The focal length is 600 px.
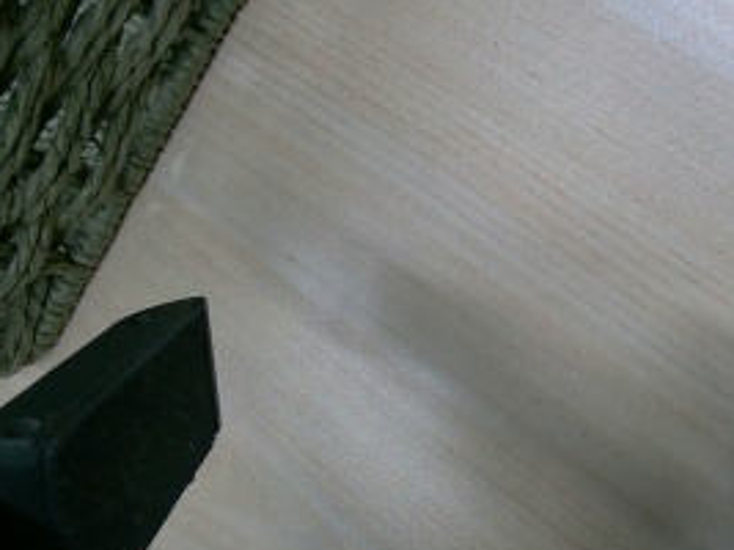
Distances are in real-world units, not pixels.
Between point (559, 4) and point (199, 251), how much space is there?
9.1cm

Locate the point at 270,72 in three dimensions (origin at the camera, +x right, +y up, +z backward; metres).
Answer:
(-0.020, 0.042, -0.128)

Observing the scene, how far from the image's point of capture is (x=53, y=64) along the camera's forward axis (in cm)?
10.6

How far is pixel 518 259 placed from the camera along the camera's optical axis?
11.5cm

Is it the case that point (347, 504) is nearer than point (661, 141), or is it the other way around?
point (661, 141)

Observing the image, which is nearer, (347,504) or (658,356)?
(658,356)

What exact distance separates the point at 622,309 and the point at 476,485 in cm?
4.7

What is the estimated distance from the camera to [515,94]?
0.370 ft

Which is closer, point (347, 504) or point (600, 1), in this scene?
point (600, 1)

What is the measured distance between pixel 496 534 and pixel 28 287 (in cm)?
11.2

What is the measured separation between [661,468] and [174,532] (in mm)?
111

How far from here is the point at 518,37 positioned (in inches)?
4.39

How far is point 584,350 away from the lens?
0.369 ft

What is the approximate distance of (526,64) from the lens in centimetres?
11.1

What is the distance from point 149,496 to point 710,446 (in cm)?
9.7

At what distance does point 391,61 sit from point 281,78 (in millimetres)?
24

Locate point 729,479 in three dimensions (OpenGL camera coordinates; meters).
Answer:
(0.069, -0.039, -0.106)

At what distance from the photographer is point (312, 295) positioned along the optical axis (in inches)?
5.11

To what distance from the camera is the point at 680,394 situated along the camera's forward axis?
0.107 metres

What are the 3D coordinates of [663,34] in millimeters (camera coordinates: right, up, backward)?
(54, 44, -103)

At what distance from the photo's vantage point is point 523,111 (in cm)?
11.2
